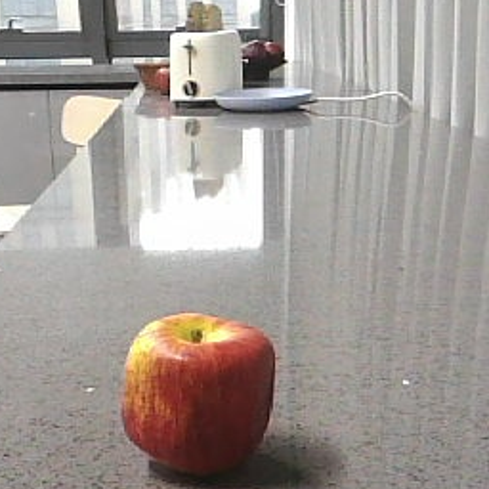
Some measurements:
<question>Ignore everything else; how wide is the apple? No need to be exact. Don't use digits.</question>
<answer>sixty-eight millimetres</answer>
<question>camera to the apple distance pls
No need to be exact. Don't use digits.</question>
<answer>four hundred seven millimetres</answer>
